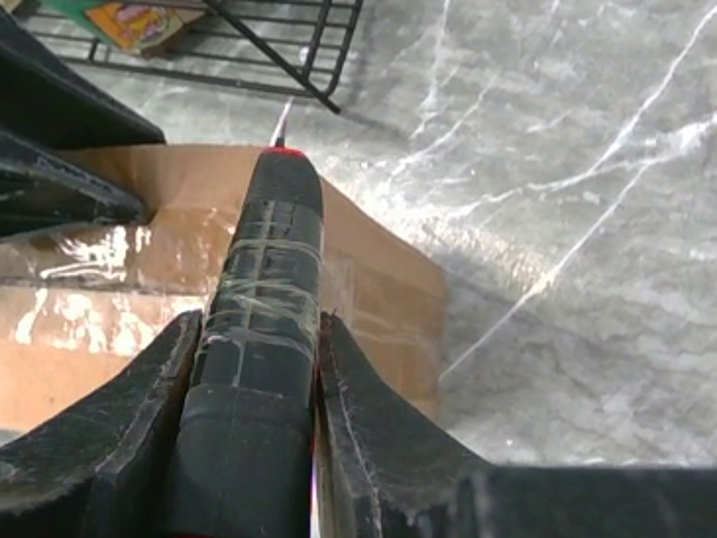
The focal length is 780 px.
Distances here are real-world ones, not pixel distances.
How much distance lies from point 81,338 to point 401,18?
1.015ft

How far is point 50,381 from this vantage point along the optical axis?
259 mm

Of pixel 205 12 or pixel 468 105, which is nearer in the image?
pixel 468 105

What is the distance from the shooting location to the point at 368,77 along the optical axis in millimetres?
481

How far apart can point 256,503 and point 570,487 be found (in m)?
0.062

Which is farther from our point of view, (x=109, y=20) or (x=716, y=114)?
(x=109, y=20)

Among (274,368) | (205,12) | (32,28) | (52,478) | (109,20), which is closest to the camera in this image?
(52,478)

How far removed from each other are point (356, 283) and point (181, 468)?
0.718 feet

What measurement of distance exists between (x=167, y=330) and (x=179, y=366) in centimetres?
2.1

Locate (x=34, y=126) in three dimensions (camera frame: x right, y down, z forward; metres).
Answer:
(-0.115, -0.051, 0.263)

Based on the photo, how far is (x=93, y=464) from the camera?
3.08 inches

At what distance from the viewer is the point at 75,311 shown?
259 millimetres

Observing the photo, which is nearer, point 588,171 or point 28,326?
point 28,326

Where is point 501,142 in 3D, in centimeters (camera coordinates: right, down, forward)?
(8.0, -7.2, 44.2)

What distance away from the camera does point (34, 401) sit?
0.260 metres

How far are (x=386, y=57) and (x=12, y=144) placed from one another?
295 mm

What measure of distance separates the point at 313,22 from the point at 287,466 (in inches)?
17.14

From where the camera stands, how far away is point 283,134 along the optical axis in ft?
1.614

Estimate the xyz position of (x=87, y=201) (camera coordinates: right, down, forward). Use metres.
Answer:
(-0.090, -0.022, 0.249)

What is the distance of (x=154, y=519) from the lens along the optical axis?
90mm

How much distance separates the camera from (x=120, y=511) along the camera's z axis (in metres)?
0.075

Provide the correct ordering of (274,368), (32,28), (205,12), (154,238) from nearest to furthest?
(274,368) < (154,238) < (205,12) < (32,28)

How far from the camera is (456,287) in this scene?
0.440 metres
